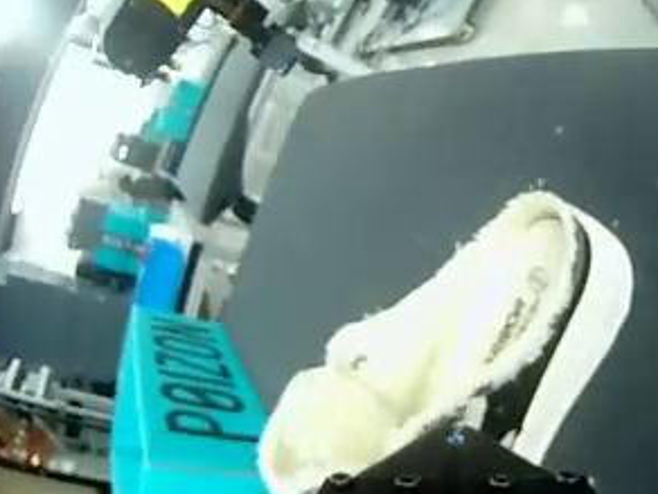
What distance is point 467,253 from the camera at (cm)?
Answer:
about 23.7 centimetres
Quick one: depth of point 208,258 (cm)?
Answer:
about 143.4 centimetres
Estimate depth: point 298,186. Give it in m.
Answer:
about 0.651 metres
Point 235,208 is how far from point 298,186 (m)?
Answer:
about 0.773 metres
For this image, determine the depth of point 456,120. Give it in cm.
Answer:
about 37.4 centimetres
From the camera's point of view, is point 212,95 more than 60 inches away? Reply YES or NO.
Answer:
YES
